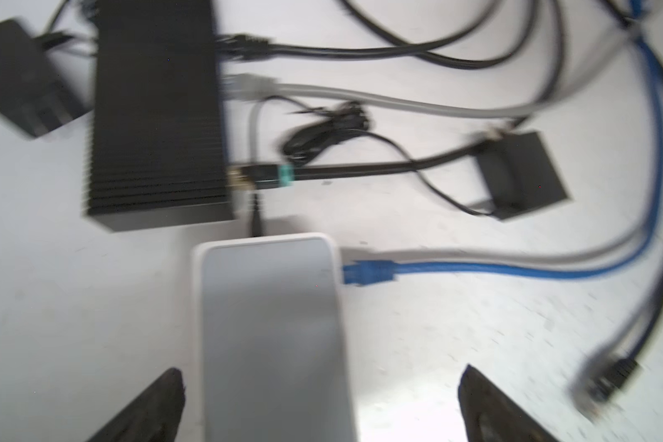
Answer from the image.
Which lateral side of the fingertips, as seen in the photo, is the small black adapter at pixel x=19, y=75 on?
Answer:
Left.
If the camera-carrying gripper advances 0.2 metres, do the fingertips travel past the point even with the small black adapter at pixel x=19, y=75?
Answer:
Yes.
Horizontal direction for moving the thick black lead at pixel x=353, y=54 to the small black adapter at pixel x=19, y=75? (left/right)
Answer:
Left.
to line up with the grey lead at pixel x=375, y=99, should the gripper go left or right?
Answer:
Right.
